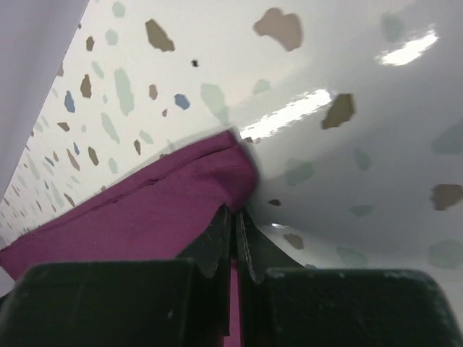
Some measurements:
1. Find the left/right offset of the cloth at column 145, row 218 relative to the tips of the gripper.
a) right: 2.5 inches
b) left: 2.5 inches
b) left: 2.5 inches
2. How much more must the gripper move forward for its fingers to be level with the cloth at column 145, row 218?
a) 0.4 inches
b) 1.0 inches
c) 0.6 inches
b) 1.0 inches
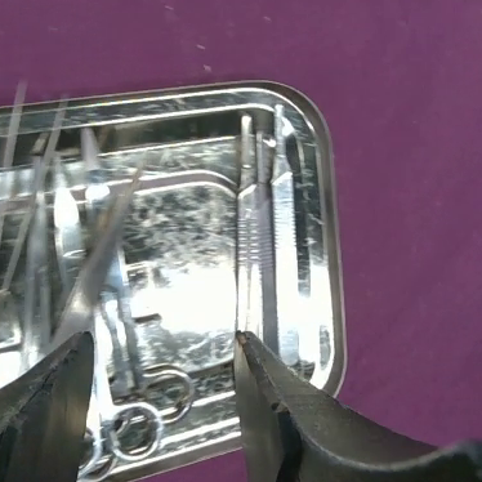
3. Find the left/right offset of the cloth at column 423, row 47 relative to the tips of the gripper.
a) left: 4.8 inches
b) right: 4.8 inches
b) right: 4.8 inches
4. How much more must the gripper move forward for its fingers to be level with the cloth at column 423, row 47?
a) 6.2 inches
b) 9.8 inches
a) 6.2 inches
